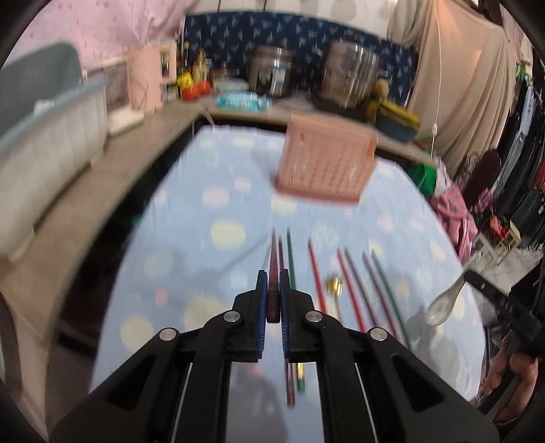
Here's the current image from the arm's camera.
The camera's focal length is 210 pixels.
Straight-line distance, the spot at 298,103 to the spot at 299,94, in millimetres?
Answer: 268mm
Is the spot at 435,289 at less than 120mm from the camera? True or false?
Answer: false
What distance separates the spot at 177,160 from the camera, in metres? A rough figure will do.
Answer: 0.45m
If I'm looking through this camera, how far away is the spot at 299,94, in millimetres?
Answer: 1080mm
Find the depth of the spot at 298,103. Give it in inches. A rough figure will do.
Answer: 35in
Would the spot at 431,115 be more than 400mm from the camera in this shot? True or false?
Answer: true
